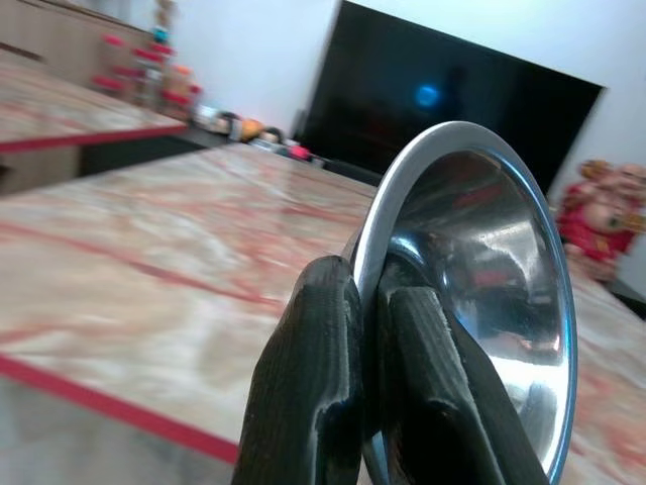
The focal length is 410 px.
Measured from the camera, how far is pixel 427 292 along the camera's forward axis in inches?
2.94

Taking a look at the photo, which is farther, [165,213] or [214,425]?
[165,213]

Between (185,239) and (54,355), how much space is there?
212 millimetres

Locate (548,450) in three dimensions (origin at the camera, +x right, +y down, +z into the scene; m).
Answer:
(0.081, 0.074, 0.146)

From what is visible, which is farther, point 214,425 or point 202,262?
point 202,262

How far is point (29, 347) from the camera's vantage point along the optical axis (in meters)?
0.251

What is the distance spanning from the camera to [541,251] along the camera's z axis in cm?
16.3

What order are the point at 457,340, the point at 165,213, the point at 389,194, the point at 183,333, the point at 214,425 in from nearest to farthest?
the point at 457,340, the point at 389,194, the point at 214,425, the point at 183,333, the point at 165,213

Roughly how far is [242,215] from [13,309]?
32.2cm

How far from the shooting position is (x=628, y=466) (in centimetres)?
32.2

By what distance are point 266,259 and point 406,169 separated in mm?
379

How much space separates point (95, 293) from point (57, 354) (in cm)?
7.2

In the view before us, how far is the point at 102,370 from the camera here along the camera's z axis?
0.251 metres

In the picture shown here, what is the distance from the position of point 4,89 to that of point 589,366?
3.776 feet

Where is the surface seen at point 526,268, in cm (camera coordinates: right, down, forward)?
(8.3, 1.0, 16.7)

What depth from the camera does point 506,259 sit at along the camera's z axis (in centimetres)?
16.7

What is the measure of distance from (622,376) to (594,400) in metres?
0.108

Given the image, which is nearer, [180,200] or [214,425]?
[214,425]

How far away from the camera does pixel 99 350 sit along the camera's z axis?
0.265 m

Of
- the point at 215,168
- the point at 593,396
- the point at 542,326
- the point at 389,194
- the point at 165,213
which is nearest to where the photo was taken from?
the point at 389,194

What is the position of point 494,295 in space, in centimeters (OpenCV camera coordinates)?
(7.1, 2.1, 17.0)

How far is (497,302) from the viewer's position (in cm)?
17.0

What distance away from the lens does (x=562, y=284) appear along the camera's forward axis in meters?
0.163
